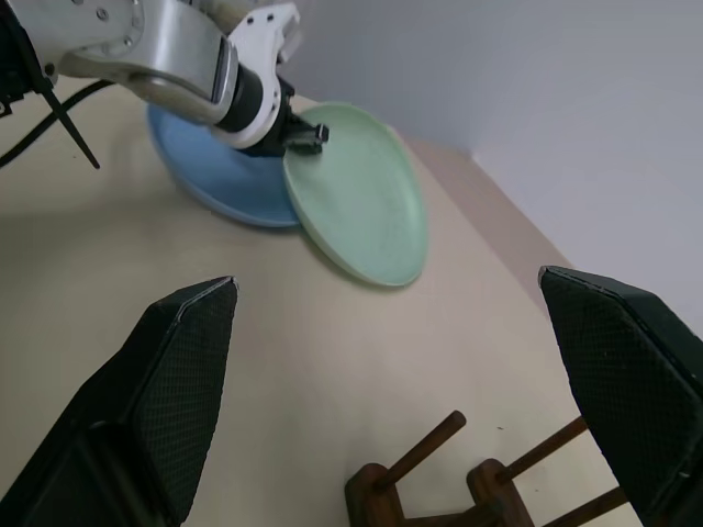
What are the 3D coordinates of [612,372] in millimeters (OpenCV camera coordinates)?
(46, 19, 74)

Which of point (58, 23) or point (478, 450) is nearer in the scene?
point (58, 23)

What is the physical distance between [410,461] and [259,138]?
9.10 inches

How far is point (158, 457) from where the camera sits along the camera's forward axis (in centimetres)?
6.2

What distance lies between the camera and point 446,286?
1.470 ft

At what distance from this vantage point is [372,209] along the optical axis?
47.6cm

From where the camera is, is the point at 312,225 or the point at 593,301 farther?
the point at 312,225

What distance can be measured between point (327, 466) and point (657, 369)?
21.5 centimetres

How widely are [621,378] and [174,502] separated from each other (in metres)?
0.074

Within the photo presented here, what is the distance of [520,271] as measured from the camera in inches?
22.45

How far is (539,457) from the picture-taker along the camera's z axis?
26.0cm

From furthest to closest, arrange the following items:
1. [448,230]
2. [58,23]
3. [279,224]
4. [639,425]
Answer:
1. [448,230]
2. [279,224]
3. [58,23]
4. [639,425]

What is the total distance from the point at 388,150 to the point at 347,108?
3.05 inches

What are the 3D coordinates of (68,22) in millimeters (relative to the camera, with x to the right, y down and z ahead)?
(-117, -102, 181)

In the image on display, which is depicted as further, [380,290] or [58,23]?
[380,290]

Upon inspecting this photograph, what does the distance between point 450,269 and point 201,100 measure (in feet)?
1.043

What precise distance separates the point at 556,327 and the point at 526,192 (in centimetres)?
70.7

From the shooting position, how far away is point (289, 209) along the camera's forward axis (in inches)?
15.45

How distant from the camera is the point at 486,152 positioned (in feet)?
2.617

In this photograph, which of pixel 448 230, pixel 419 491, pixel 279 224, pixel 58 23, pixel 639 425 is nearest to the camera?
pixel 639 425

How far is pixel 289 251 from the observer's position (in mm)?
366

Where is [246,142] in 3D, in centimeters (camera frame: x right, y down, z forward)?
(-7.0, -8.6, 30.4)

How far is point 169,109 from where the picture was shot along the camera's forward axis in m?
0.246
